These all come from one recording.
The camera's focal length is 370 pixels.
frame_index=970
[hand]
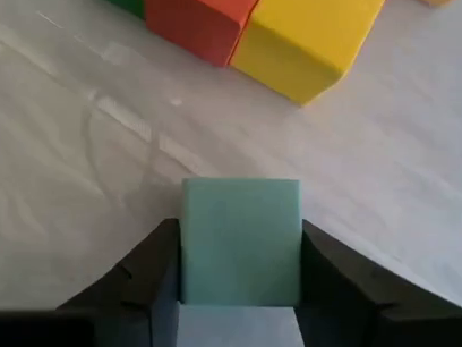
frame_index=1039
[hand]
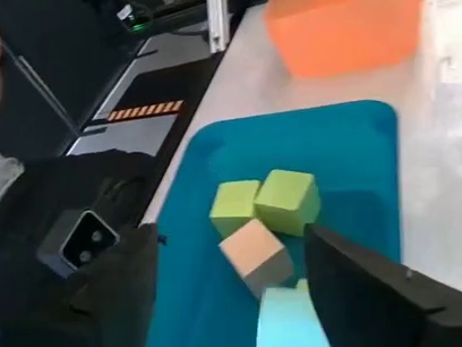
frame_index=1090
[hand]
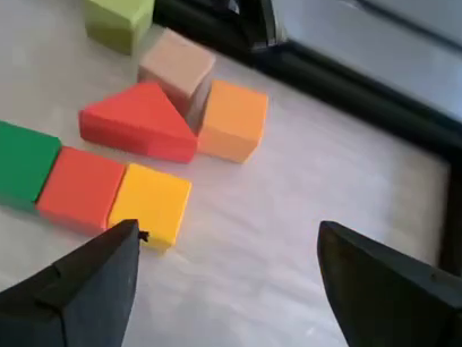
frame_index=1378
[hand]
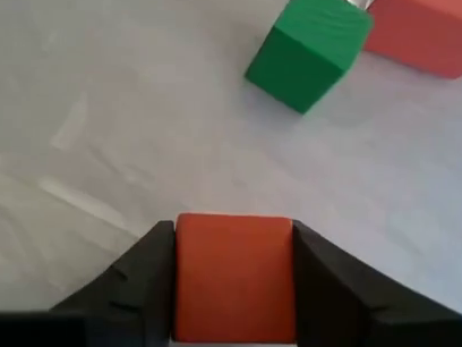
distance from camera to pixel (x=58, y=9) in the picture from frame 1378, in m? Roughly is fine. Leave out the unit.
0.14
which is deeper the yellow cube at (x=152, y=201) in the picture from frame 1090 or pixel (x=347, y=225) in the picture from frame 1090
pixel (x=347, y=225) in the picture from frame 1090
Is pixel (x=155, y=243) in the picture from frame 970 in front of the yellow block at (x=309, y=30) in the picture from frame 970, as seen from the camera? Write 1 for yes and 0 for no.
1
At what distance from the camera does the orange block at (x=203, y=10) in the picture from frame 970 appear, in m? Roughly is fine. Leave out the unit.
0.10
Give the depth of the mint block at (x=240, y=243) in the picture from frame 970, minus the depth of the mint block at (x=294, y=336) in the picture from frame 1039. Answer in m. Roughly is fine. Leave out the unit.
-0.06
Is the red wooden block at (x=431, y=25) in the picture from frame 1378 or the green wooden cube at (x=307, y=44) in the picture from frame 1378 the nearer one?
green wooden cube
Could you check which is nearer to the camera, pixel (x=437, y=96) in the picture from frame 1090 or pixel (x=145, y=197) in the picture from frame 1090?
pixel (x=145, y=197) in the picture from frame 1090
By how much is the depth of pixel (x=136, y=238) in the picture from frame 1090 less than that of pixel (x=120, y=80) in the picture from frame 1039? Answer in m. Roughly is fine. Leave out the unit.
2.52
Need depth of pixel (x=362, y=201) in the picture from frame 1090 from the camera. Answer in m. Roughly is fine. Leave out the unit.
0.24
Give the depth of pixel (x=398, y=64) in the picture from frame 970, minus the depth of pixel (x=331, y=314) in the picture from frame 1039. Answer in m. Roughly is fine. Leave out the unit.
0.06
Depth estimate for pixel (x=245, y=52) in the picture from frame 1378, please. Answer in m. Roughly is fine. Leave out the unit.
0.16
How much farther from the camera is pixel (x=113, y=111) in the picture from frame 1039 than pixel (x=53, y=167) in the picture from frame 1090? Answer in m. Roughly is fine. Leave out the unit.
2.13
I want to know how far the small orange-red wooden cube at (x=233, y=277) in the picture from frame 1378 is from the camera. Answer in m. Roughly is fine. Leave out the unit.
0.09
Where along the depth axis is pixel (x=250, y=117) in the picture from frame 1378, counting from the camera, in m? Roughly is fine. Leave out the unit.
0.15
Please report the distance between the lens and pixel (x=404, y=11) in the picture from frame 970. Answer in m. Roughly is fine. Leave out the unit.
0.15
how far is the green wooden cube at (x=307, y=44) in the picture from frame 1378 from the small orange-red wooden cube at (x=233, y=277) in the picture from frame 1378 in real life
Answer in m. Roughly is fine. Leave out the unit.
0.08
